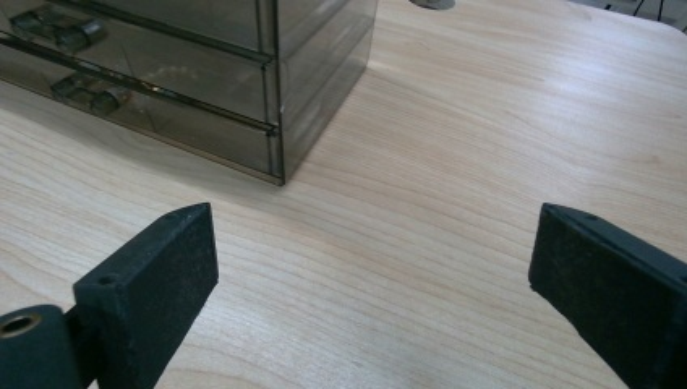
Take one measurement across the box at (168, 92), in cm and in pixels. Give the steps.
Real size: about 19.2 cm
Endpoints: (31, 92), (349, 92)
Size in pixels = 349 - 31 = 318 px
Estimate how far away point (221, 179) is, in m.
0.183
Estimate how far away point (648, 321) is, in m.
0.062
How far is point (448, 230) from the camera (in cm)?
17.6
